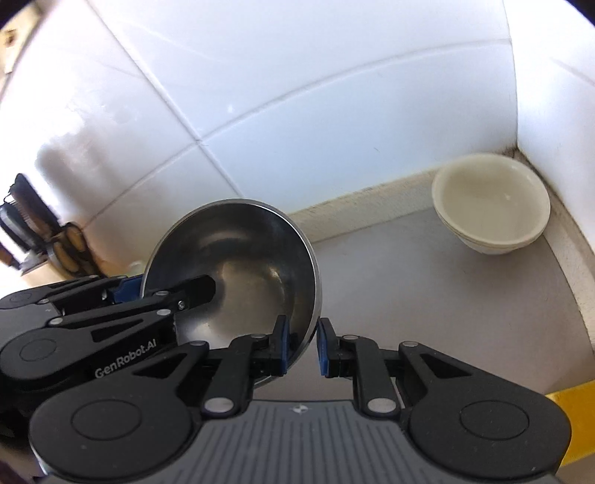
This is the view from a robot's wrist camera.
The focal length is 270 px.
What is the direct line distance between pixel 434,309 and pixel 379,343 (centimetres)? 6.3
What is the direct line distance between pixel 179,172 and pixel 293,234 (centimetres)? 21.7
What is the direct line distance between pixel 290,283 and pixel 242,34 (centimetres)? 22.4
Check: pixel 293,234 nearer than 8 centimetres to camera? (yes/no) no
Tell which is farther away: pixel 379,343 or pixel 218,420. pixel 379,343
What's the range from the camera to pixel 290,283 (centimetres)? 15.9
Do you think pixel 434,309 or pixel 242,34 is closer to the camera? pixel 242,34
What's the camera depth reading for pixel 179,172 (centimetres)? 29.2
